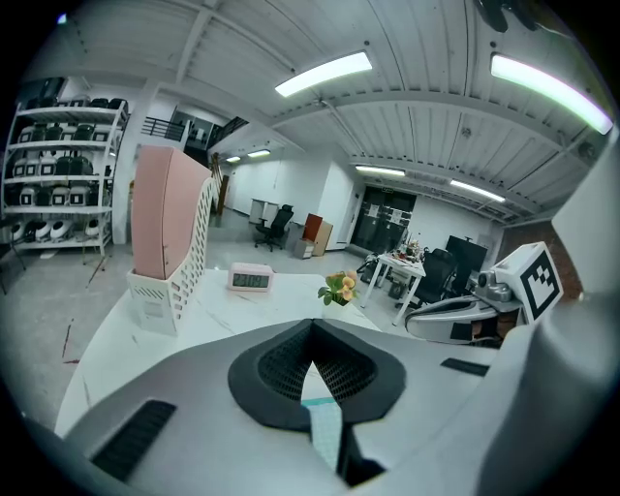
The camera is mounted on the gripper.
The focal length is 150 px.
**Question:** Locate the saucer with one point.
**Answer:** I can't see the saucer here.

